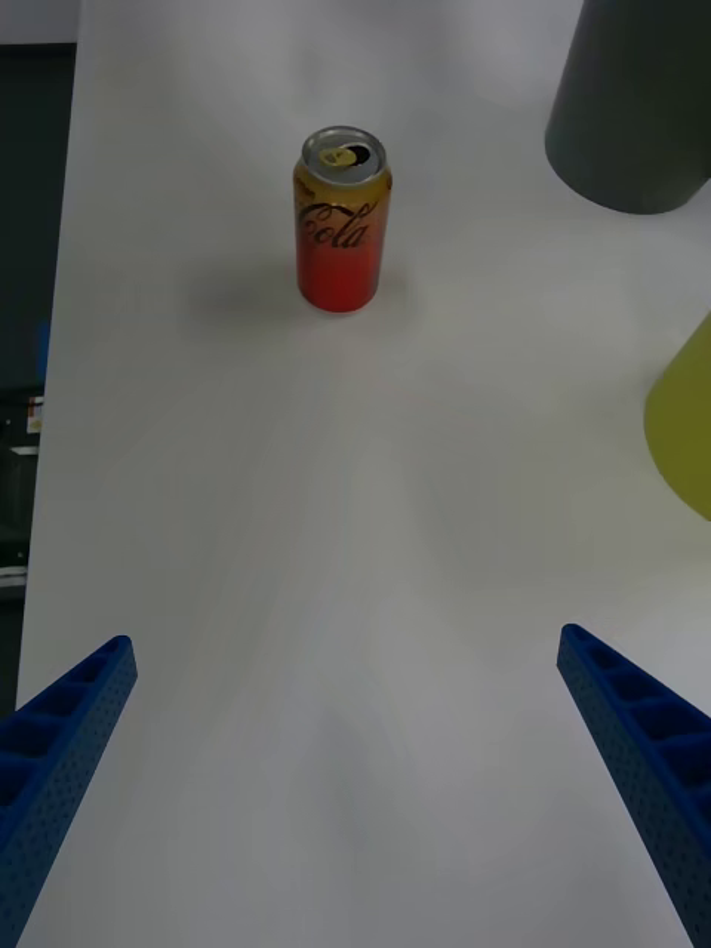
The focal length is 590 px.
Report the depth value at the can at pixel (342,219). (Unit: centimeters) 37.3
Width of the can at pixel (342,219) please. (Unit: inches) 2.4
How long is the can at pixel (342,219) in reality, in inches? 5.0
